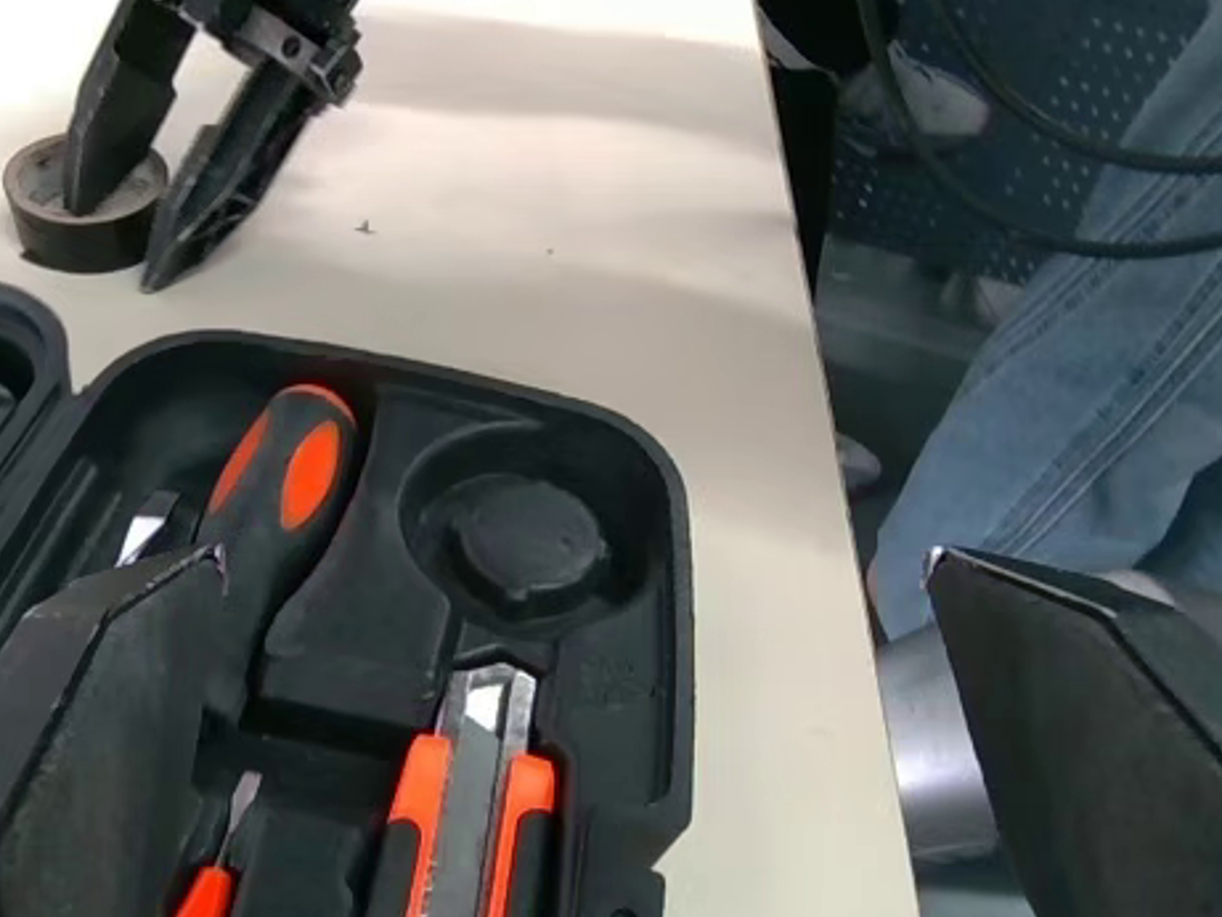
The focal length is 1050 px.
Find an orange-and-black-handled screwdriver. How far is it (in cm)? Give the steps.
Location: (274, 507)
Edge pixels: (202, 518), (309, 572)
Size in the image = sqrt((309 - 202)^2 + (572 - 518)^2) = 120 px
Real size ≈ 2.5 cm
Depth = focal length * real size / size in the image = 1050 * 2.5 / 120 = 21.9 cm
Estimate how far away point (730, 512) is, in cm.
27.0
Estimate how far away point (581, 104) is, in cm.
40.6
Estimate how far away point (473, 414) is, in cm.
24.9
